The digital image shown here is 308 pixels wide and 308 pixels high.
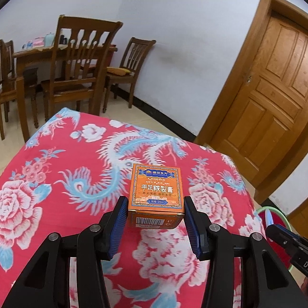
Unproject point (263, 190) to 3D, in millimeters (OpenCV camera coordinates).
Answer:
(1089, 349, 1117)

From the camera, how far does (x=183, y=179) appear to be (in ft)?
0.98

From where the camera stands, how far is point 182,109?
1478mm

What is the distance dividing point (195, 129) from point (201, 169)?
1191 millimetres

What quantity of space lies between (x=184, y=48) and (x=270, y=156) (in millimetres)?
1417

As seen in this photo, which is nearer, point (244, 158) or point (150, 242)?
point (150, 242)

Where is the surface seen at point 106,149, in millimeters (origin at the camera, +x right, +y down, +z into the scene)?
(-100, -11, 296)

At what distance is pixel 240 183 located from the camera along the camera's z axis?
13.97 inches

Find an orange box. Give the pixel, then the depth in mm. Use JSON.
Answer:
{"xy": [156, 190], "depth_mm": 115}

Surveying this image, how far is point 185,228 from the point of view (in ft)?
0.69

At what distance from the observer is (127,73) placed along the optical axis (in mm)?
1555

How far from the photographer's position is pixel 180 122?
1.55 metres

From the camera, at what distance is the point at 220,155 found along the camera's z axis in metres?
0.44

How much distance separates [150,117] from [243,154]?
1.18 m

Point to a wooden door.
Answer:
(278, 94)

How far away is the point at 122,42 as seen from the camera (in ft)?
5.18

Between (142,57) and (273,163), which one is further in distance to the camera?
(142,57)

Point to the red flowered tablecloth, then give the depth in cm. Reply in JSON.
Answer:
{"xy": [41, 190], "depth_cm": 17.7}

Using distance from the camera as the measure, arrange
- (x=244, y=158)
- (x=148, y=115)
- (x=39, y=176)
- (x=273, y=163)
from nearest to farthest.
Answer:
(x=39, y=176)
(x=273, y=163)
(x=244, y=158)
(x=148, y=115)

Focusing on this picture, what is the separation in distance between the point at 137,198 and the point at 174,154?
10.19 inches
